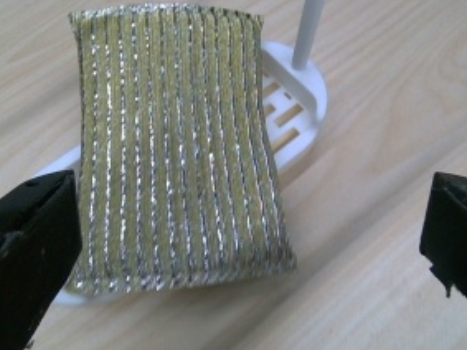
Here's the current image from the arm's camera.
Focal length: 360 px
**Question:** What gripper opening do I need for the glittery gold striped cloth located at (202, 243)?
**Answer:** 0.081 m.

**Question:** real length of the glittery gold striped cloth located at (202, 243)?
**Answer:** 0.124 m.

